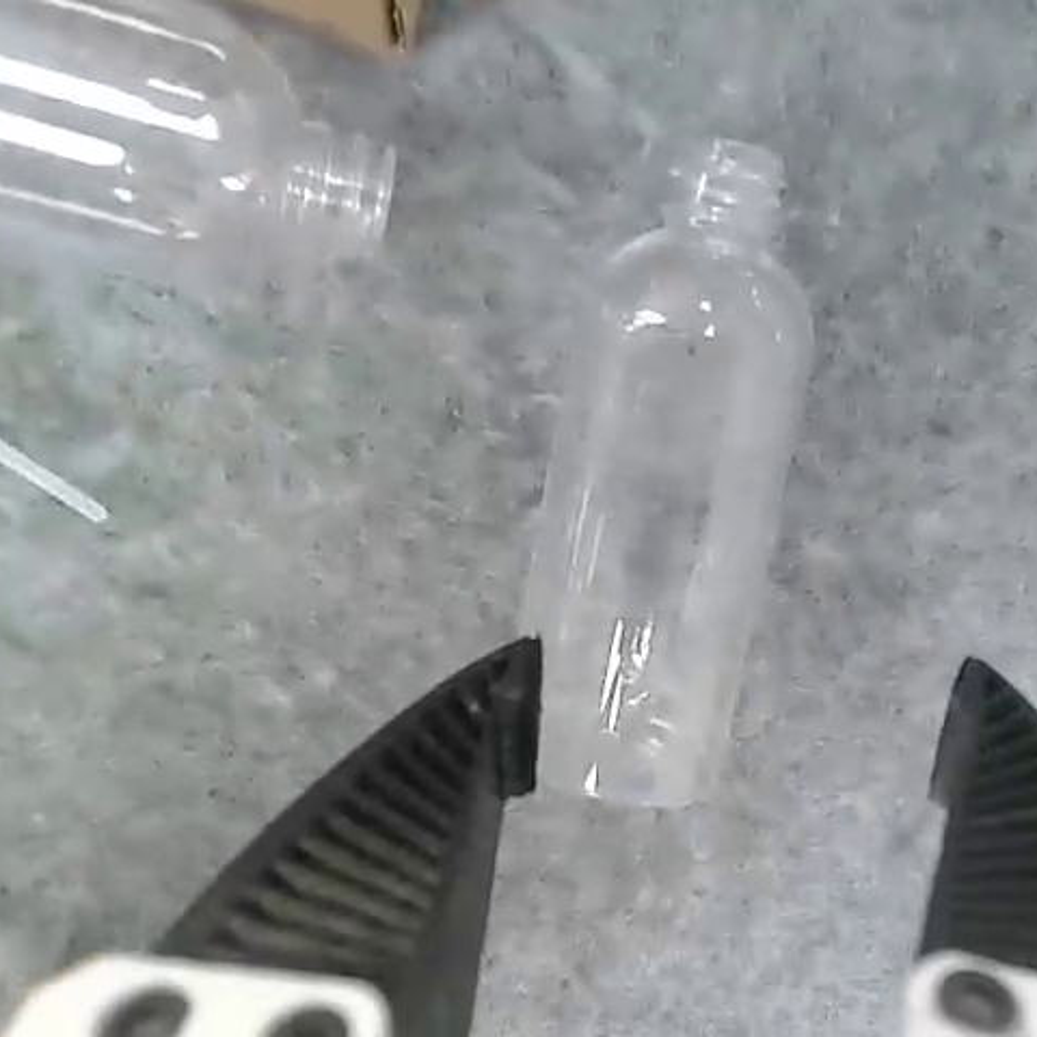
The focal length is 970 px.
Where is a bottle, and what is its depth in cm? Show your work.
Pixel: (688, 344)
Edge pixels: (622, 802), (714, 141)
Size in the image = sqrt((714 - 622)^2 + (802 - 141)^2) = 667 px
True size ≈ 13.7 cm
Depth = focal length * true size / size in the image = 970 * 13.7 / 667 = 19.9 cm
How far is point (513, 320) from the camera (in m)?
0.186
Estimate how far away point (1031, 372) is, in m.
0.208
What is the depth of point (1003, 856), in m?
0.093
